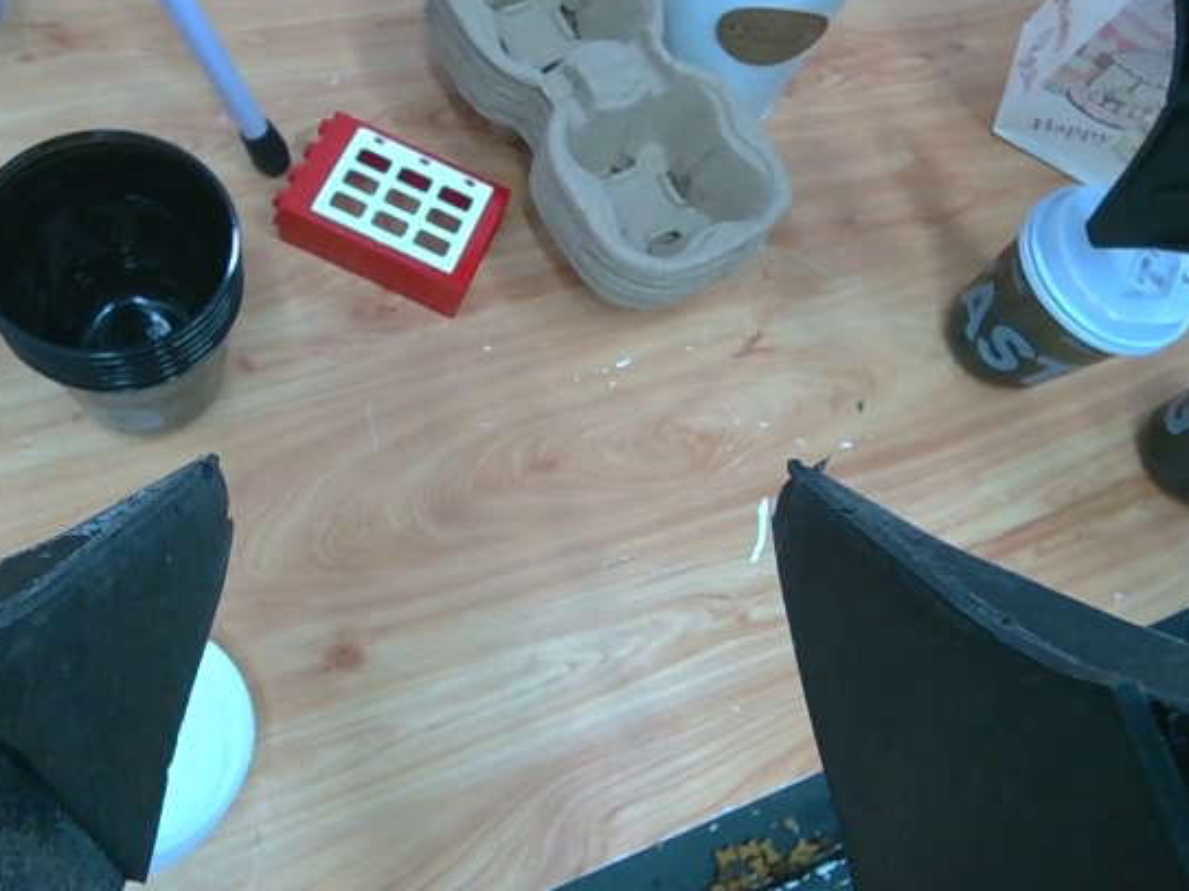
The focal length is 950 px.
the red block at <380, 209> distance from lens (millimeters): 453
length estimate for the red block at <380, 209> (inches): 3.9
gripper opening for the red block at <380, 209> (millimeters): 68
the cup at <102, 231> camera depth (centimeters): 36.9
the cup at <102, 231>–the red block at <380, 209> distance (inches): 5.1
